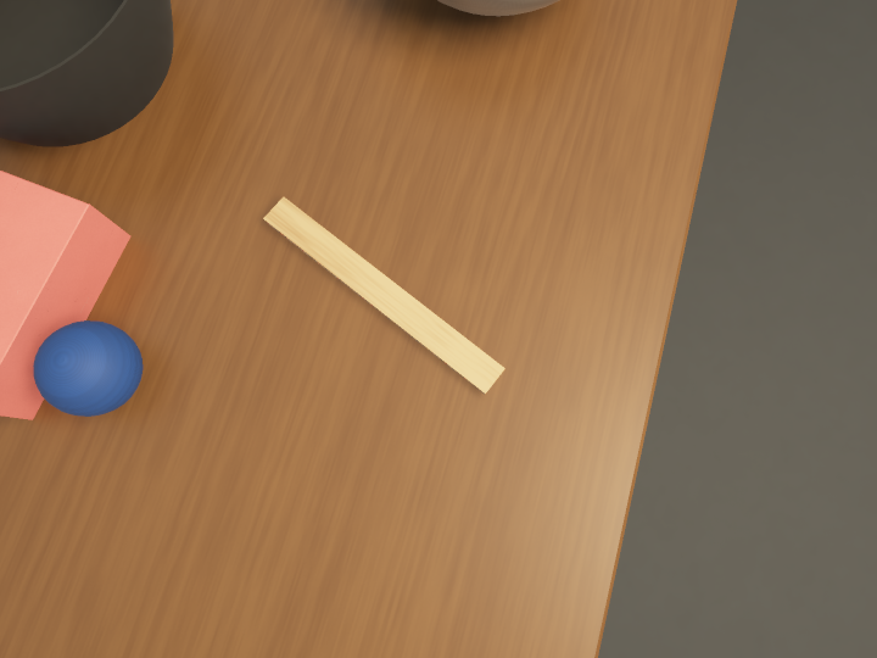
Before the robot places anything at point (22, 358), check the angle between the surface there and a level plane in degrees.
90 deg
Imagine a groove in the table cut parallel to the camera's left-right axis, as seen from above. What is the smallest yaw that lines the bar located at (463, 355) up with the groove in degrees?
39 deg
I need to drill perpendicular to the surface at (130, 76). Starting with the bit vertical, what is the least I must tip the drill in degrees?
76 deg
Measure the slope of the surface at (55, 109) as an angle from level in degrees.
79 deg
